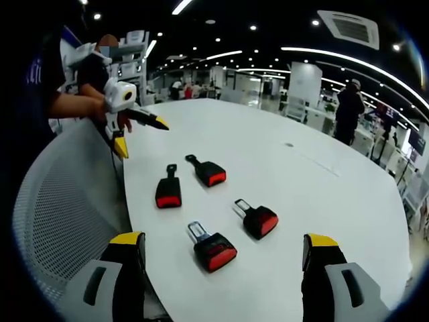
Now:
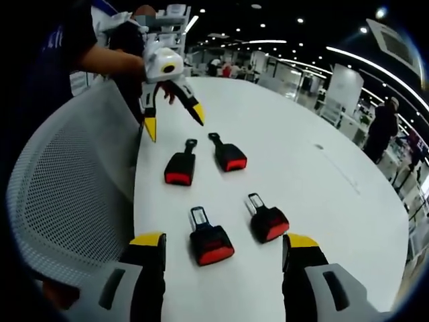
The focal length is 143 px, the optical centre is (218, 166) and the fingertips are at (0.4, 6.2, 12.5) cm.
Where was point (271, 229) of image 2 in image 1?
[263, 225]
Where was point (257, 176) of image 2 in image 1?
[239, 184]
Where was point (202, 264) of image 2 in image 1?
[211, 270]
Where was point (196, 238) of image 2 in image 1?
[200, 249]
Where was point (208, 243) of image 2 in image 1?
[211, 250]
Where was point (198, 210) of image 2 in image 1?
[194, 225]
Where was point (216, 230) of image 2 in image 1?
[215, 237]
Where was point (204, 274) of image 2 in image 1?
[214, 278]
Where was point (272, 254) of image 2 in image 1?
[270, 247]
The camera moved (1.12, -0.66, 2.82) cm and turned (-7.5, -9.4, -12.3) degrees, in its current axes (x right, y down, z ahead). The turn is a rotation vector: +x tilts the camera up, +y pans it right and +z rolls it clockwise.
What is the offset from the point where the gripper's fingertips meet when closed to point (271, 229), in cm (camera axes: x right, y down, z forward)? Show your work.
Same point in image 1: (263, 225)
Lens distortion: too large to triangulate
Depth by eye ~ 18.1 cm
Right of the camera ~ 7.6 cm
Down from the camera ~ 9.0 cm
From the fingertips = (right, down, depth) - fingertips = (7.6, 9.0, 18.1) - (0.4, 6.2, 12.5) = (7.2, 2.8, 5.6) cm
Between the fingers? no
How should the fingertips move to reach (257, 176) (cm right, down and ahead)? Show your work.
Same point in image 1: (239, 184)
Lens distortion: small
Corrected for the turn = (239, 184) rotated by (7.5, 9.4, 12.3) degrees = (261, 172)
Disparity in x = 261 - 257 = 4 px, too small to triangulate
Depth by eye ~ 30.2 cm
Right of the camera ~ 8.4 cm
Down from the camera ~ 2.2 cm
From the fingertips = (right, down, depth) - fingertips = (8.4, 2.2, 30.2) - (0.4, 6.2, 12.5) = (8.0, -4.0, 17.7) cm
Between the fingers? no
